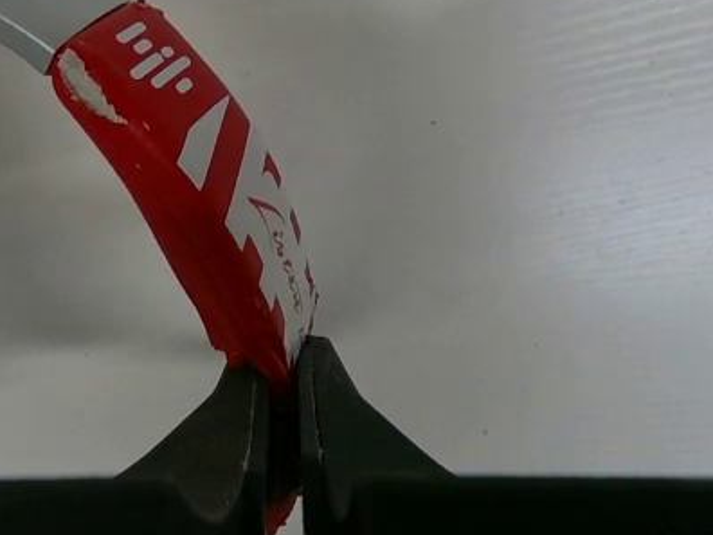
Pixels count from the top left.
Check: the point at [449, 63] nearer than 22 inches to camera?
Yes.
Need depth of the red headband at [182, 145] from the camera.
3.9 inches.
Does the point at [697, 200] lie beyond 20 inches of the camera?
No.
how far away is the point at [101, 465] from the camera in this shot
14.0 inches.
